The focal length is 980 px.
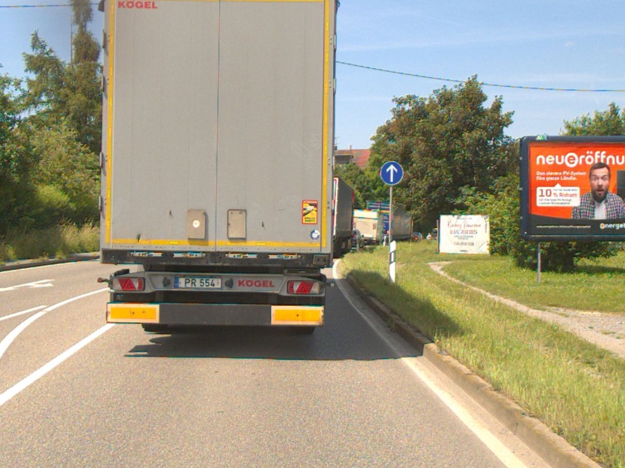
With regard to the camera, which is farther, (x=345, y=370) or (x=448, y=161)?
(x=448, y=161)

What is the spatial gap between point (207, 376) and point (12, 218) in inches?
973

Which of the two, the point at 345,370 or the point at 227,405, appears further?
the point at 345,370

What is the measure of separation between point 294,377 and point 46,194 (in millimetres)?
30057

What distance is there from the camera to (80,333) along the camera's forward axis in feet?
41.5

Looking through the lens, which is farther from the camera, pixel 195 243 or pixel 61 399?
pixel 195 243

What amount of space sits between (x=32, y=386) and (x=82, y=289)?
11868 millimetres

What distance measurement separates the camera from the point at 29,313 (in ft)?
49.7

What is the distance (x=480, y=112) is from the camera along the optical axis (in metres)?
51.6

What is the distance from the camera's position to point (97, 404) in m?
7.96

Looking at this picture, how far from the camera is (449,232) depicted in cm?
4803

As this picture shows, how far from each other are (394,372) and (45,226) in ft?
96.5

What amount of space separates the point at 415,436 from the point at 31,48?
5164 centimetres

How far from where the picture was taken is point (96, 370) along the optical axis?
386 inches

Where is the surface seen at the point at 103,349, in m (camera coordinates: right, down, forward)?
(-2.43, 1.29, 11.30)

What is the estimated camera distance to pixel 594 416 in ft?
22.9

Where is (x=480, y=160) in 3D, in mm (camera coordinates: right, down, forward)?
(8552, -3573, 50487)

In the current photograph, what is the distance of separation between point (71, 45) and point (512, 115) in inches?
979

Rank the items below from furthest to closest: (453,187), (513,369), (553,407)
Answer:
(453,187) > (513,369) > (553,407)

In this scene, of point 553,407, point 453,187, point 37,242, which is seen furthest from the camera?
point 453,187

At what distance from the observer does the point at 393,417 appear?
7633 mm

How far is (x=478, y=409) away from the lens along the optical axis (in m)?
8.06

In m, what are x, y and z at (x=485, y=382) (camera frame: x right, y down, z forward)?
(1.50, 1.23, 8.62)
